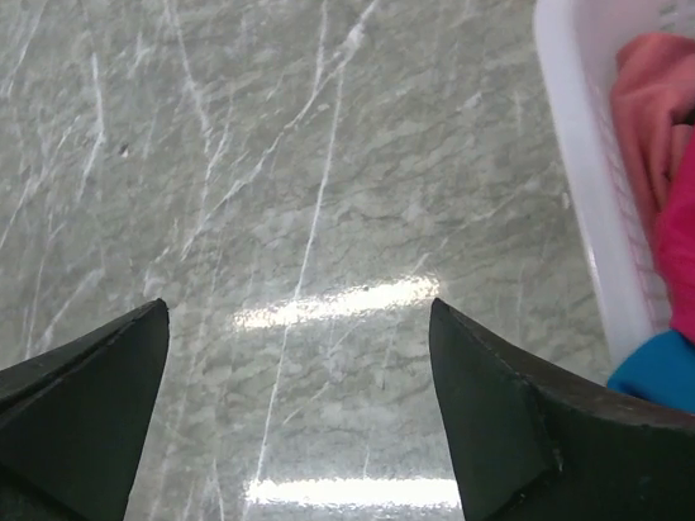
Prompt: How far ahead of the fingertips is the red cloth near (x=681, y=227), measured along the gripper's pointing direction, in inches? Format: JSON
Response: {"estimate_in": 1.7}

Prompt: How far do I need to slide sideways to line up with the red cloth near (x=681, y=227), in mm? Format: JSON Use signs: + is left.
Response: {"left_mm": -142}

